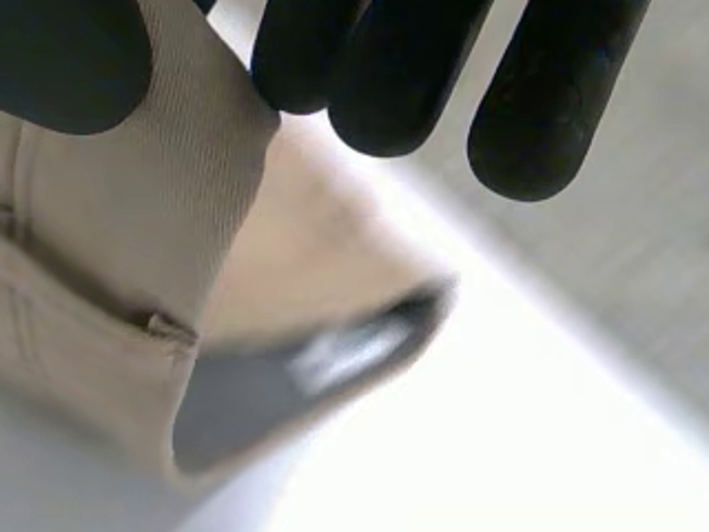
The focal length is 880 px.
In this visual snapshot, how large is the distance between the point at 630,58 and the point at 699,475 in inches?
10.50

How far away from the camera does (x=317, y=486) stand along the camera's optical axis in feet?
1.098

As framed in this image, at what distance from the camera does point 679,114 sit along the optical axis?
571 millimetres

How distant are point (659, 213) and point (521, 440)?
0.200 meters

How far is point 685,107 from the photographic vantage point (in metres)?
0.569

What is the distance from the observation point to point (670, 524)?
53.2cm

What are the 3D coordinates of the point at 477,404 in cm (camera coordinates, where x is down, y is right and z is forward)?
(7.1, 6.3, 47.6)

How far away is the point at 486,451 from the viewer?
44.7 cm

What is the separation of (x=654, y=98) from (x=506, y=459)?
26.2 cm

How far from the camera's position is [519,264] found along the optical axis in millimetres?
626

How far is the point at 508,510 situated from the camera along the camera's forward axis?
42.0 centimetres

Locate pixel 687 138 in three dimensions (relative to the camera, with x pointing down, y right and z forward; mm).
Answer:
(-82, 211, 573)

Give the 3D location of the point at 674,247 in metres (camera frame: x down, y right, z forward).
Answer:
(-0.014, 0.207, 0.594)

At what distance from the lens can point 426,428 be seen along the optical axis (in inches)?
16.65

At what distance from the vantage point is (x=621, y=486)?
523mm
